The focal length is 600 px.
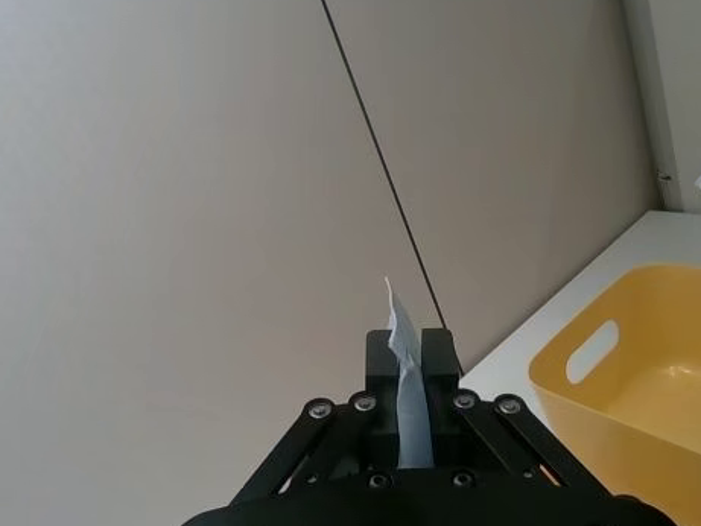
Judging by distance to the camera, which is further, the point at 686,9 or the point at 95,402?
the point at 686,9

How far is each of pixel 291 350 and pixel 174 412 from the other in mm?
116

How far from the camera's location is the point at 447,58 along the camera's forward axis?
2.015 feet

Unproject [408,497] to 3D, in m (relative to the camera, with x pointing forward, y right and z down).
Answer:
(0.106, 0.010, 0.042)

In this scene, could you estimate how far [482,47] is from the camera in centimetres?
63.7

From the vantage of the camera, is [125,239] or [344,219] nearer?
[125,239]

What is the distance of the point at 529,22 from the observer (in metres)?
0.67

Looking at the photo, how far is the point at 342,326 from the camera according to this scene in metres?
0.59

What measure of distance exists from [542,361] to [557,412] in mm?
51

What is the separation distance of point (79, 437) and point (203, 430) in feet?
0.32

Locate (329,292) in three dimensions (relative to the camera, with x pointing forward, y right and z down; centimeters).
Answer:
(57.5, -2.0, 2.8)

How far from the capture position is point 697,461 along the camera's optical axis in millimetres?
350

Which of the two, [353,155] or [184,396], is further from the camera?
[353,155]

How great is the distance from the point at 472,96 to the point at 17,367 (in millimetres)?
490

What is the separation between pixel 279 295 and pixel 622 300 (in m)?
0.32

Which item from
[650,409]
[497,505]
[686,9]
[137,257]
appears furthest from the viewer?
[686,9]

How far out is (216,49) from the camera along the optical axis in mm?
488

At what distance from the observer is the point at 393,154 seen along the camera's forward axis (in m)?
0.59

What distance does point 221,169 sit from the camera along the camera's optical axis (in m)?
0.50

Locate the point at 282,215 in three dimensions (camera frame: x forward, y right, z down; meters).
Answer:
(0.537, -0.060, -0.042)

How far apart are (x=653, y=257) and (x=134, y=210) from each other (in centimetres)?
62.0

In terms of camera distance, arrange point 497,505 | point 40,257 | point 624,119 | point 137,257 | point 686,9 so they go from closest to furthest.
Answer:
point 497,505 < point 40,257 < point 137,257 < point 686,9 < point 624,119

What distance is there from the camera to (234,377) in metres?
0.53
